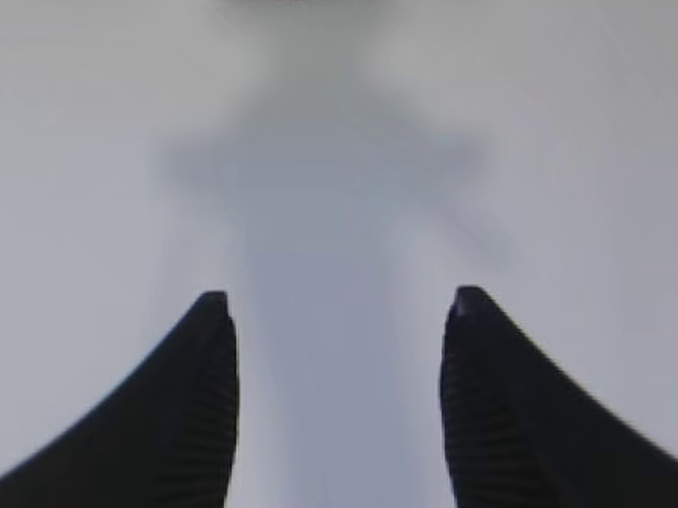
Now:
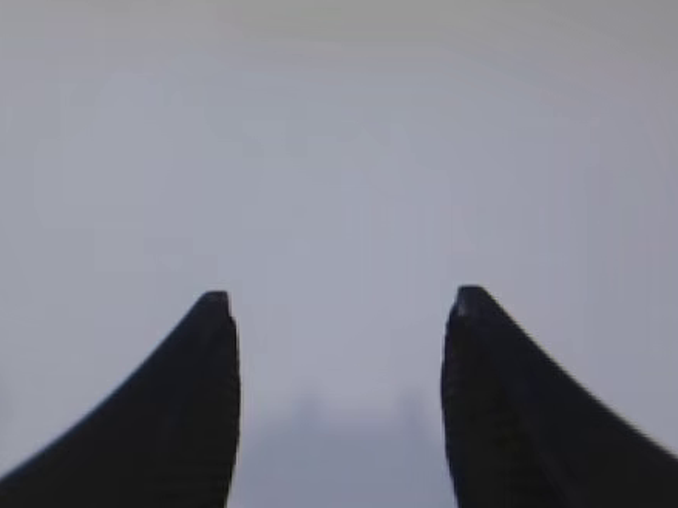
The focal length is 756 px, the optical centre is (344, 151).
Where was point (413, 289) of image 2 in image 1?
[399, 435]
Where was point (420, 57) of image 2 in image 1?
[412, 148]
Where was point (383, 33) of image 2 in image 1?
[373, 114]
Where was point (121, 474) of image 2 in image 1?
on the gripper
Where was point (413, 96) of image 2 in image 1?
[403, 201]
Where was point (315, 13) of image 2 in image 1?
[300, 87]
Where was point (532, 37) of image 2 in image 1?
[529, 116]
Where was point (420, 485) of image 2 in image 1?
out of view
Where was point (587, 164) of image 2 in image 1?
[572, 282]
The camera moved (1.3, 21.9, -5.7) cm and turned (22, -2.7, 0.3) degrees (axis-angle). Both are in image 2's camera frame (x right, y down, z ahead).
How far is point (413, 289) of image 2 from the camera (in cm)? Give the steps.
Same point in image 1: (399, 435)
Lens distortion: small
Corrected for the turn = (399, 435) rotated by (-22, 2.7, -0.3) degrees = (458, 849)
Parallax in y = 849 - 289 = 560 px
Pixels from centre = 849 - 151 = 698 px
Depth = (focal length × move down - pixels from centre × move ahead) / parallax = (756 × 21.9 - 698 × (-5.7)) / 560 = (16556.4 - (-3978.6)) / 560 = 20535 / 560 = 36.7 cm
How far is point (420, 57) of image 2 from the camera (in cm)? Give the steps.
Same point in image 1: (412, 148)
Lens distortion: small
Corrected for the turn = (412, 148) rotated by (-22, 2.7, -0.3) degrees = (456, 453)
Parallax in y = 453 - 57 = 396 px
Pixels from centre = 453 - 151 = 302 px
Depth = (focal length × move down - pixels from centre × move ahead) / parallax = (756 × 21.9 - 302 × (-5.7)) / 396 = (16556.4 - (-1721.4)) / 396 = 18277.8 / 396 = 46.2 cm
